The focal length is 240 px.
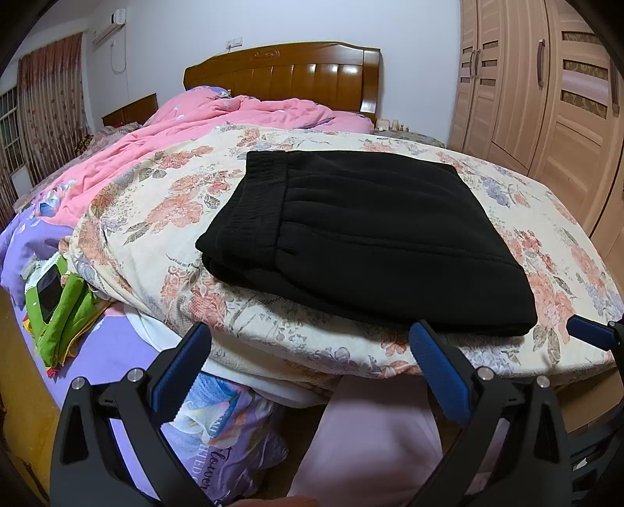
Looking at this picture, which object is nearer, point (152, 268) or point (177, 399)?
point (177, 399)

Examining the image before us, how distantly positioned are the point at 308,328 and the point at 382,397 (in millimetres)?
164

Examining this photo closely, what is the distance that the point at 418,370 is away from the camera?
15.7 centimetres

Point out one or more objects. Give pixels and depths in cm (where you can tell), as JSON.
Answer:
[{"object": "pink duvet", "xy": [218, 117], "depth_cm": 102.3}, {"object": "wardrobe", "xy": [546, 98]}, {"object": "purple sheet", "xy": [113, 351]}, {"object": "floral quilt", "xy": [164, 218], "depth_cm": 28.7}]

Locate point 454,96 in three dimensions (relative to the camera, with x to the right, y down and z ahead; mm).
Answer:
(1072, -1204, 1257)

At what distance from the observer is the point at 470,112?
1032mm

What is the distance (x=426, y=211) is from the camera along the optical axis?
0.642 ft

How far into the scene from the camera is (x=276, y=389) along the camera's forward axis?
26.6cm

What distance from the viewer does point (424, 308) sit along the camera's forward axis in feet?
0.481

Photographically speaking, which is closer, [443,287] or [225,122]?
[443,287]

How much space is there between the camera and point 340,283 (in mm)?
155

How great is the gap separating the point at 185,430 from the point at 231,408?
2.45 inches

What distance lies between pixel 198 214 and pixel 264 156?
12.3 centimetres

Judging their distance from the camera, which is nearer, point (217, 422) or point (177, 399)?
point (177, 399)

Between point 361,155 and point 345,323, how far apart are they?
213 mm

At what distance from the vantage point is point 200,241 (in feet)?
0.576

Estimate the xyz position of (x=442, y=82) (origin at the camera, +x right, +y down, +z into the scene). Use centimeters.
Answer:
(96.6, -129.5, 122.2)

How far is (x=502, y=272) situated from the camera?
0.492 ft
